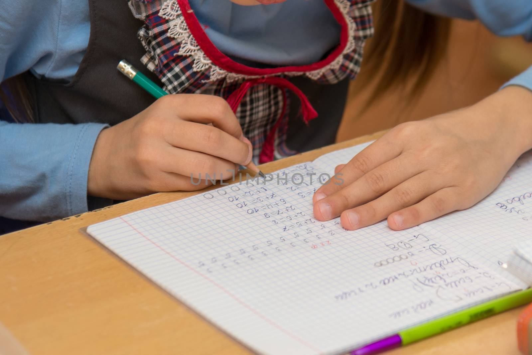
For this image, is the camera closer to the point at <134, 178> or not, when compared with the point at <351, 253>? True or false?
False
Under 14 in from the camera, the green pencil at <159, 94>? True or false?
False
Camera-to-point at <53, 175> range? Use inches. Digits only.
19.8
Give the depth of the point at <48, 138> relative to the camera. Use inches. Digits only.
20.0
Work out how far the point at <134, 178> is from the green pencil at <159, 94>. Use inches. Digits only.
2.4
